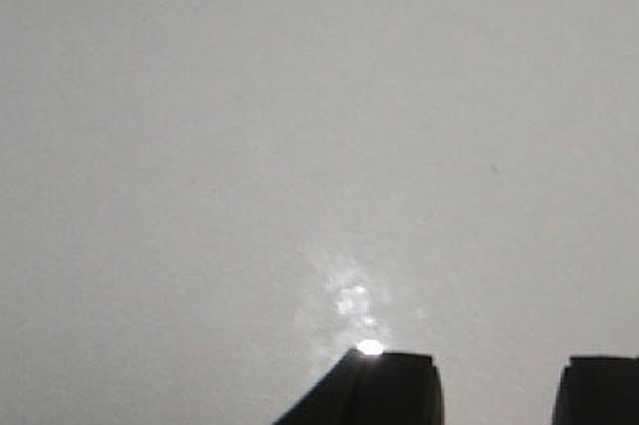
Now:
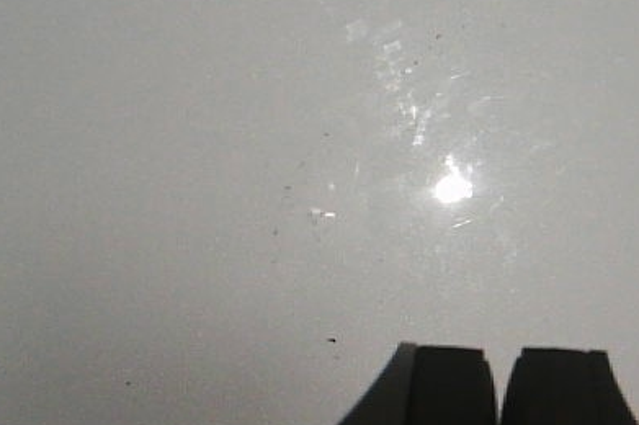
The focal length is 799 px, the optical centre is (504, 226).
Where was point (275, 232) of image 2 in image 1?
out of view
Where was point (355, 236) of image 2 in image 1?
out of view
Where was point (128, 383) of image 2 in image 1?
out of view
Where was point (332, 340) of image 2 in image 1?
out of view
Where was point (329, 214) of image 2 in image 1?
out of view
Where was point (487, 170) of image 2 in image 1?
out of view
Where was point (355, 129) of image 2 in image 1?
out of view
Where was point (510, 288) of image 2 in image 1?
out of view
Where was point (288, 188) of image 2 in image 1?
out of view
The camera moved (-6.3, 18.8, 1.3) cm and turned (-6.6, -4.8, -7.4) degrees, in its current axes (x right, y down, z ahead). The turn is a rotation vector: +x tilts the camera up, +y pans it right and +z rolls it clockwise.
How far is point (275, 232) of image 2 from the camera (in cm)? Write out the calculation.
In image 1: out of view, so can't triangulate
Estimated depth: about 32.1 cm
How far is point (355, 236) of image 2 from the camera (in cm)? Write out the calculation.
In image 1: out of view, so can't triangulate
Estimated depth: about 32.0 cm
